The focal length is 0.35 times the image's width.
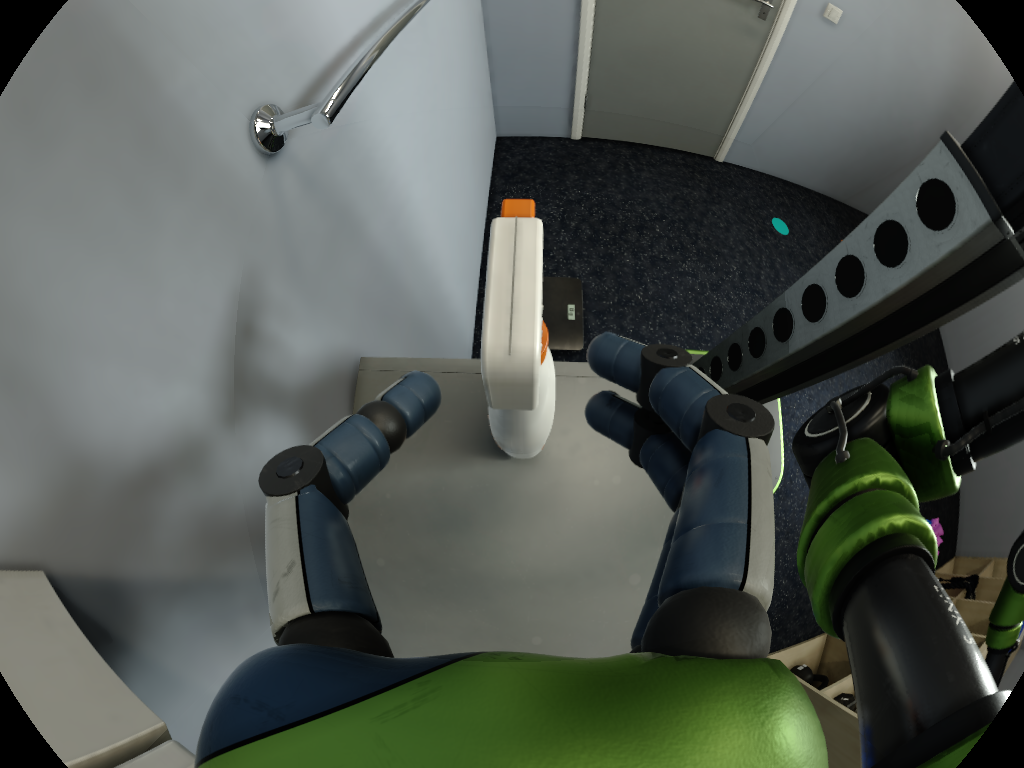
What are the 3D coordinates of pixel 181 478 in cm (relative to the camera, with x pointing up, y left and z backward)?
(-6.3, 21.9, -15.6)

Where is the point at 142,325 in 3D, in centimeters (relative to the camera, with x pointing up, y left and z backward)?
(3.4, 21.7, -12.4)

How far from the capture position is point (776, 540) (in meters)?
1.024

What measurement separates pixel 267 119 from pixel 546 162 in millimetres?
1642

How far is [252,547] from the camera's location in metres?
0.218

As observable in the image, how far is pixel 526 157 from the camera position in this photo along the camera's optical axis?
60.17 inches

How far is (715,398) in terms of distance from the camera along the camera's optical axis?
7.4 cm

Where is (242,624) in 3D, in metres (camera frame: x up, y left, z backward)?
(-0.198, 0.222, -0.182)

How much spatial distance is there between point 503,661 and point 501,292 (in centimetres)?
13.1

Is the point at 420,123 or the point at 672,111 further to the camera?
the point at 672,111

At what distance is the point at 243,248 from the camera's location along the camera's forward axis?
0.207 m

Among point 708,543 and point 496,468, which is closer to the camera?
point 708,543

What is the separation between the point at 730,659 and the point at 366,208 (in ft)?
1.675

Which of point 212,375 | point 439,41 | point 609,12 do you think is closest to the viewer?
point 212,375

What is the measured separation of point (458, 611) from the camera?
0.345m

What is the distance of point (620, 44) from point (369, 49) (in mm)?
1512

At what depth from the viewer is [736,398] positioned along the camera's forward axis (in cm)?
7.3

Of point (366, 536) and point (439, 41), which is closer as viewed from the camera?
point (366, 536)

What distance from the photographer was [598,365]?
113 millimetres

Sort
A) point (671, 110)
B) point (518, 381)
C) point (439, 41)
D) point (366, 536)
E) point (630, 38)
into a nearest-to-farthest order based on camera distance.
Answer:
point (518, 381) < point (366, 536) < point (439, 41) < point (630, 38) < point (671, 110)

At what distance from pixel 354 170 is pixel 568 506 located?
0.476 metres

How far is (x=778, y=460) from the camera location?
86.7cm

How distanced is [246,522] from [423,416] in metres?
0.236
